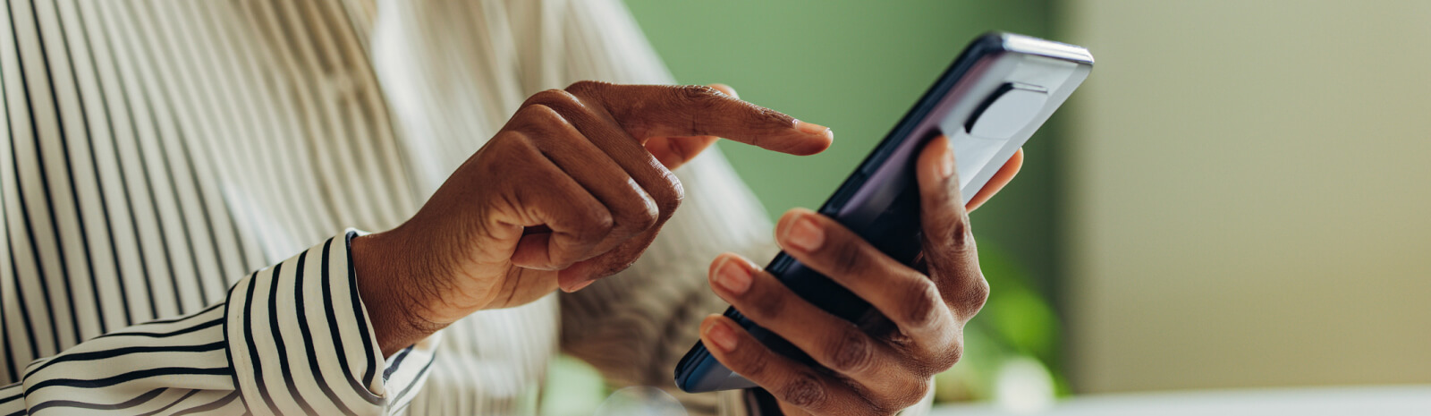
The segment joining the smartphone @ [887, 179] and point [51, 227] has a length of 36.7cm.
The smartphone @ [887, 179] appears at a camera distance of 29.0cm.
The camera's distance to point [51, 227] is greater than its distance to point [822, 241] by 11.7cm.
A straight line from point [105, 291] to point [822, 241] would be 33.2cm long.
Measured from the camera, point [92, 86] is 43.1cm away.
